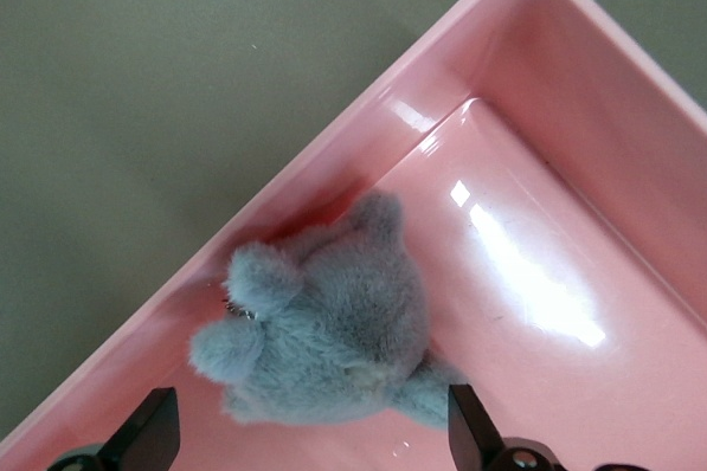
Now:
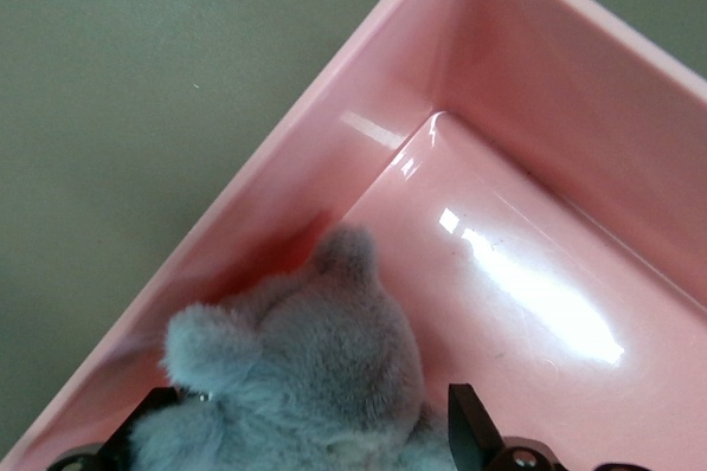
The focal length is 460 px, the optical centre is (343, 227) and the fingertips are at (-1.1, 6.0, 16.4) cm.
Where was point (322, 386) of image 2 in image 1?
[347, 321]
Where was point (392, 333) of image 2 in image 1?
[409, 287]
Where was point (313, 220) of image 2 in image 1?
[351, 184]
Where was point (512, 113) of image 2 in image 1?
[540, 109]
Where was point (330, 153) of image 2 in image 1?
[379, 130]
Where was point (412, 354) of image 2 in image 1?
[423, 307]
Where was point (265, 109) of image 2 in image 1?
[316, 76]
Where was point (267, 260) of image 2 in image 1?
[310, 214]
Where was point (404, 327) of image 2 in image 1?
[419, 283]
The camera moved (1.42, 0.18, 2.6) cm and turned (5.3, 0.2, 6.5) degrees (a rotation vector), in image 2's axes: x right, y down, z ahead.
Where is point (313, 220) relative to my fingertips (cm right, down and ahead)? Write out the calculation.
Match in image 1: (351, 184)
Lens distortion: small
Corrected for the turn = (351, 184) rotated by (-5.3, -0.2, -6.5) degrees = (347, 226)
Shift in x = 347 − 313 = 34 px
Pixels from centre = 347 − 343 = 4 px
Depth = (focal length × move right − pixels from centre × move ahead) / shift = (460 × 1.42 − 4 × 2.6) / 34 = (653.2 − 10.4) / 34 = 642.8 / 34 = 18.9 cm
Right of the camera = (x − centre x) × depth / focal length = (313 − 343) × 18.9 / 460 = -1.2 cm
Down from the camera = (y − centre y) × depth / focal length = (220 − 227) × 18.9 / 460 = -0.3 cm
From the fingertips = (right, down, depth) − fingertips = (-1.2, -0.3, 18.9) − (-1.1, 6.0, 16.4) = (-0.1, -6.3, 2.5) cm
Would the fingertips close on that exact spot? no
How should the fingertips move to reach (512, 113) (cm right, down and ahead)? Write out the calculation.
Match in image 1: (540, 109)
Lens distortion: small
Corrected for the turn = (540, 109) rotated by (-5.3, -0.2, -6.5) degrees = (522, 133)
Shift in y = 133 − 113 = 20 px
Pixels from centre = 133 − 227 = -94 px
Depth = (focal length × move down − pixels from centre × move ahead) / shift = (460 × 0.18 − (-94) × 2.6) / 20 = (82.8 − (-244.4)) / 20 = 327.2 / 20 = 16.4 cm
Right of the camera = (x − centre x) × depth / focal length = (512 − 343) × 16.4 / 460 = 6.0 cm
Down from the camera = (y − centre y) × depth / focal length = (113 − 227) × 16.4 / 460 = -4.1 cm
From the fingertips = (right, down, depth) − fingertips = (6.0, -4.1, 16.4) − (-1.1, 6.0, 16.4) = (7.1, -10.1, 0.0) cm
Would the fingertips close on that exact spot? no
